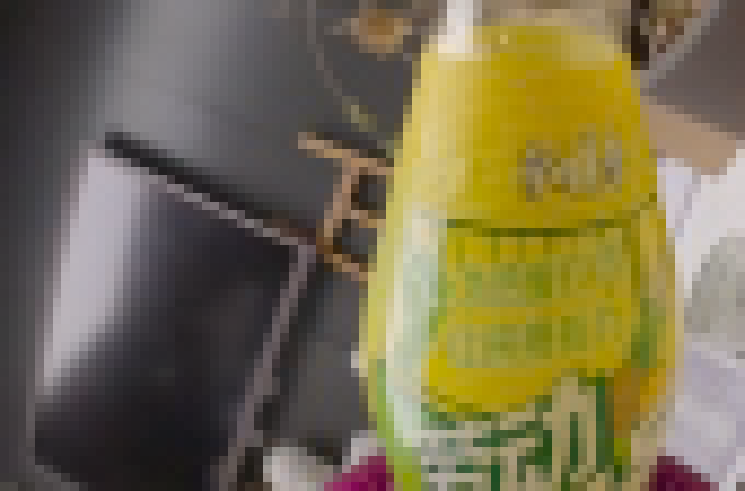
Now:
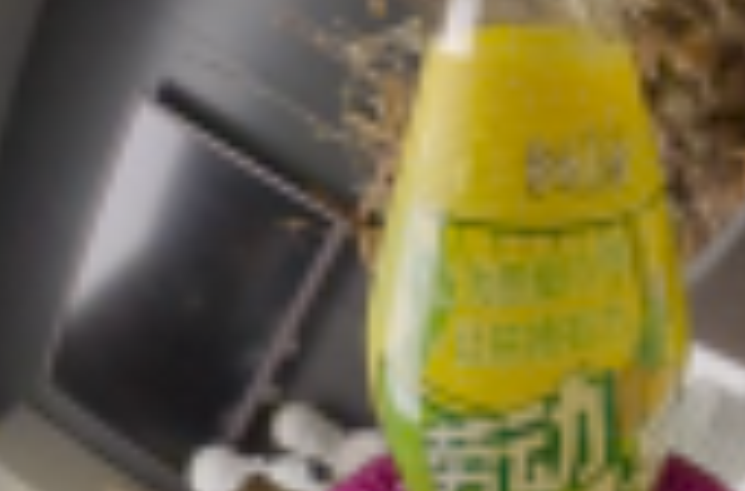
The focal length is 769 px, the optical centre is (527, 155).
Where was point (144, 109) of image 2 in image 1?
[94, 160]
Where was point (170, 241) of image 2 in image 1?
[137, 290]
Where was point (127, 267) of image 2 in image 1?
[98, 330]
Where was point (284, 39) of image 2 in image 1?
[233, 67]
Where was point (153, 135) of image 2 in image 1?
[108, 187]
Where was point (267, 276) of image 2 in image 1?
[239, 313]
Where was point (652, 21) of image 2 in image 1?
out of view
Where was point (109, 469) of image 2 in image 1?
out of view
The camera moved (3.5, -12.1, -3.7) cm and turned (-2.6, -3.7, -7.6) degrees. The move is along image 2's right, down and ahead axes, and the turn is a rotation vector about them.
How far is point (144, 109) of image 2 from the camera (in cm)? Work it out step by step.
Match in image 1: (94, 160)
Lens distortion: too large to triangulate
Depth ≈ 247.2 cm
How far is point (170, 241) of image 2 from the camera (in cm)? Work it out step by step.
Match in image 1: (137, 290)
Lens distortion: too large to triangulate
Depth ≈ 258.7 cm
